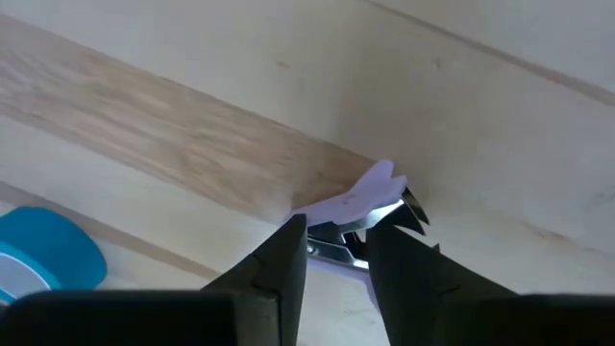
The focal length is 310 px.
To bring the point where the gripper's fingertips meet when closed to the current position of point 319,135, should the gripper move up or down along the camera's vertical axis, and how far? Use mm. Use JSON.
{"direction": "up", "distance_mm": 31}

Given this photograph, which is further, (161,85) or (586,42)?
(161,85)

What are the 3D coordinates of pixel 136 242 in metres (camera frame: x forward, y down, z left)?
(0.160, 0.035, 0.088)

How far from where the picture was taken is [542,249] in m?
0.11

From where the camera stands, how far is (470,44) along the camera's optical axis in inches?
3.22

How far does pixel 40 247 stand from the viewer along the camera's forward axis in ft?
0.50

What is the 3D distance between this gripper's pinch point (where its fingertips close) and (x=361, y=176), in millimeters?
20

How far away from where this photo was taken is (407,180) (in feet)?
0.35

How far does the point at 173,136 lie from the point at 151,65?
0.03m

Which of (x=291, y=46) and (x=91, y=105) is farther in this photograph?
(x=91, y=105)

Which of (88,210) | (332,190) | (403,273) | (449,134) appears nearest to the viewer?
(403,273)

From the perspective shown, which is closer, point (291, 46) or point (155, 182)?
point (291, 46)

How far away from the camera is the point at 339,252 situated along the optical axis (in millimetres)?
117

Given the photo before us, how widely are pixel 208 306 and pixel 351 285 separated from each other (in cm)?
11.5

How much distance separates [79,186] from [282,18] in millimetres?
128

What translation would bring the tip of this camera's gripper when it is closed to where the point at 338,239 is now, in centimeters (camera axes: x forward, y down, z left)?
(0.3, 0.5, -0.1)

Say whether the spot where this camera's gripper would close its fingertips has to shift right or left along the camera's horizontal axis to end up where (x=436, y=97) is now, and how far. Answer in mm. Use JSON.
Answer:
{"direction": "right", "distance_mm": 27}

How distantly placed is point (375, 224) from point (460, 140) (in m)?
0.04

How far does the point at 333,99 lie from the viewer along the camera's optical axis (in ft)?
0.32

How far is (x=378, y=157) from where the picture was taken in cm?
10.5

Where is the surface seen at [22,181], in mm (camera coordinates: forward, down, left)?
(155, 3, 143)

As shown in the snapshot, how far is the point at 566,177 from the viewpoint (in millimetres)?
94

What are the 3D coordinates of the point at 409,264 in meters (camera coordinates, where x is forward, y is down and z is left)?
(0.071, 0.021, -0.023)

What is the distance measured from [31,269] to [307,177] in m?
0.15

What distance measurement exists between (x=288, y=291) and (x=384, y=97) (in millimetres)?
62

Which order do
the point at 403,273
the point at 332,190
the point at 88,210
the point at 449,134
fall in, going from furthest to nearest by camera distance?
1. the point at 88,210
2. the point at 332,190
3. the point at 449,134
4. the point at 403,273

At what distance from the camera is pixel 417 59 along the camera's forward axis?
0.284 ft
